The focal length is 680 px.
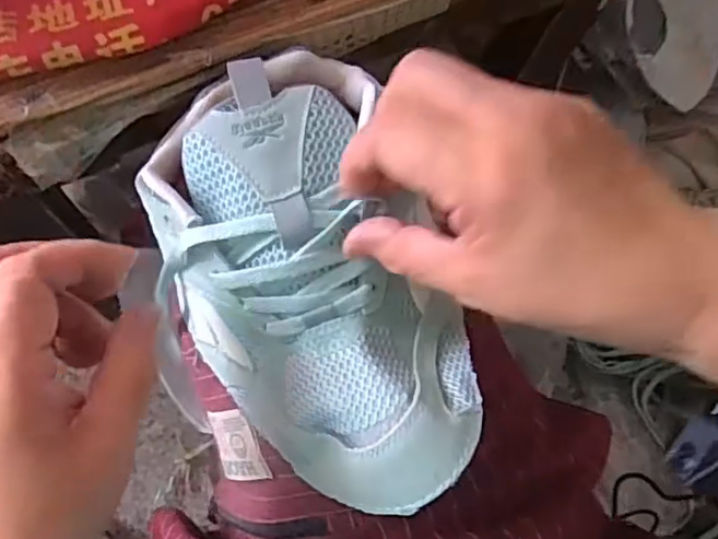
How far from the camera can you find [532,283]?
238 millimetres

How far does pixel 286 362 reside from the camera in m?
0.306

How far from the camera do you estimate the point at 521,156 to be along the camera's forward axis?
227 mm

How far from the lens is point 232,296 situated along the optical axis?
301mm

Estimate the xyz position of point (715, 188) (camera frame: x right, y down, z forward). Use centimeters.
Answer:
(38.4, -8.5, 77.7)

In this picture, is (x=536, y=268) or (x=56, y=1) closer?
(x=536, y=268)

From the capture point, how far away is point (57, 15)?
31.4 centimetres

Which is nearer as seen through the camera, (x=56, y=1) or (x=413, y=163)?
(x=413, y=163)

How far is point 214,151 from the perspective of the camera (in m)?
0.296

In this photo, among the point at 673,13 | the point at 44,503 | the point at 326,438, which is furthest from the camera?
the point at 673,13

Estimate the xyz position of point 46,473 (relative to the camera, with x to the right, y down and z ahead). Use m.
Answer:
(-0.107, 0.070, 0.220)

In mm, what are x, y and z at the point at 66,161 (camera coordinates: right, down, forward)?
(-147, -54, 332)

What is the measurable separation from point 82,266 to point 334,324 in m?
0.109

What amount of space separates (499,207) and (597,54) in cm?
49.8

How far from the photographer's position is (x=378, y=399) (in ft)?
0.931

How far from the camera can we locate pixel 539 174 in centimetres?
22.5

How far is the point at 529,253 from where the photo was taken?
9.10 inches

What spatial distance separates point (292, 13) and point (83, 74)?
0.106 meters

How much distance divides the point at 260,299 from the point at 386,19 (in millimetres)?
170

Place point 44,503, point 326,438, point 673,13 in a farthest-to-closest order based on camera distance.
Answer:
point 673,13, point 326,438, point 44,503

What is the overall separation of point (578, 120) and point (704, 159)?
0.621m

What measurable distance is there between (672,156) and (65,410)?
0.735 meters

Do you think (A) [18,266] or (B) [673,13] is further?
(B) [673,13]
